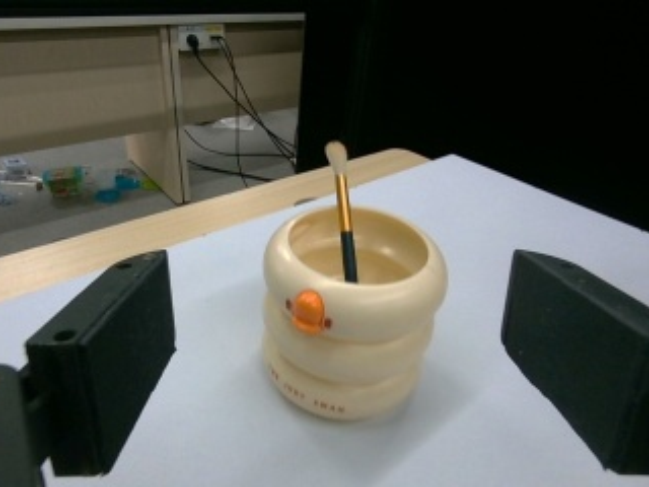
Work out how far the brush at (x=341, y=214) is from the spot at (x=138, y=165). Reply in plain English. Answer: The segment joining the brush at (x=341, y=214) and the spot at (x=138, y=165) has a length of 199.9 centimetres.
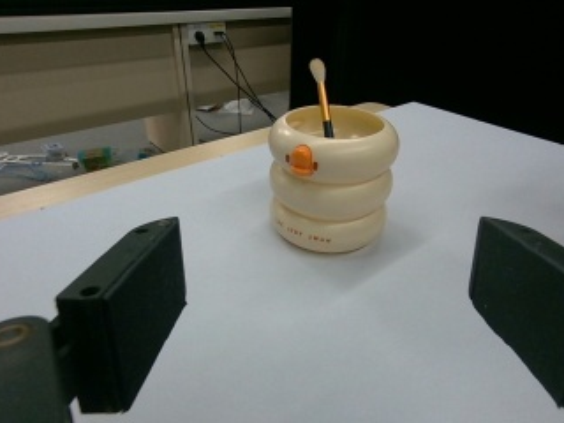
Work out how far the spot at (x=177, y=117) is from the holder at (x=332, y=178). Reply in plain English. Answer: The segment joining the spot at (x=177, y=117) and the holder at (x=332, y=178) has a length of 169.5 centimetres.
